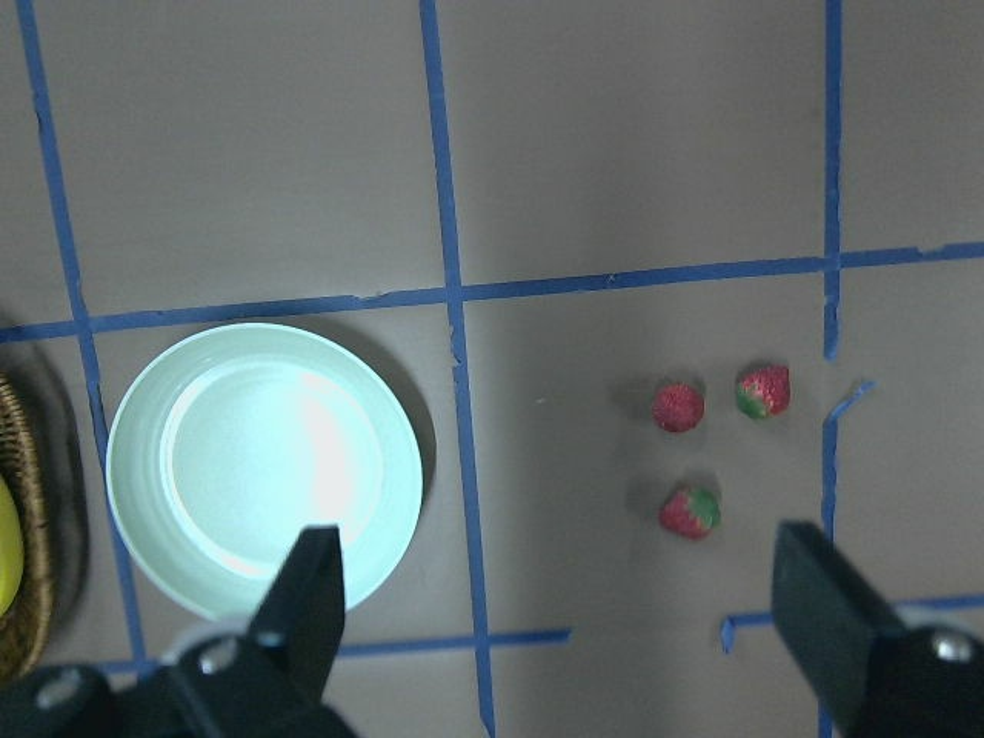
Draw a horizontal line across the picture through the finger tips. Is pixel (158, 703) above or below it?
below
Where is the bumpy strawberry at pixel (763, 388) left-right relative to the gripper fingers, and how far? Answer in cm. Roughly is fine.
14 cm to the right
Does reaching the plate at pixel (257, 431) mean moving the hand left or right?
left
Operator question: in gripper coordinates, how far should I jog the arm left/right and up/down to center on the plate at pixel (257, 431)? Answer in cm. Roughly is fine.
18 cm to the left / 7 cm down
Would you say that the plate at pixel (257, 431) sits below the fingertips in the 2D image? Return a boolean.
false
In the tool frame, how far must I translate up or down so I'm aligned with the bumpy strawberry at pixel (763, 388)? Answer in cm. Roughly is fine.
3 cm down
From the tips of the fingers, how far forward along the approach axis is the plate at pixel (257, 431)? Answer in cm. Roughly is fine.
about 29 cm
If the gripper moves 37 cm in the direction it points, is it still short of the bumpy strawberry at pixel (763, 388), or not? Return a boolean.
false
